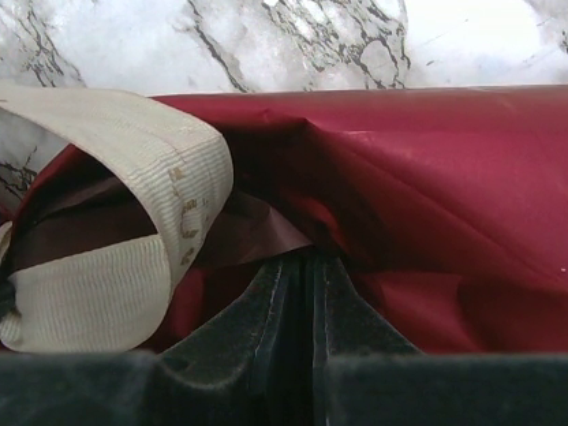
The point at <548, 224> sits 9 centimetres from the camera.
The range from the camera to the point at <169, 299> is 12 centimetres.
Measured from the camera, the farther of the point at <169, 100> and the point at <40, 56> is the point at <40, 56>.
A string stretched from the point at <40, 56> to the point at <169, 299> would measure 9 centimetres.
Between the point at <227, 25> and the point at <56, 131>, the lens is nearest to the point at <56, 131>.
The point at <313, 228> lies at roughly 13 centimetres from the camera.
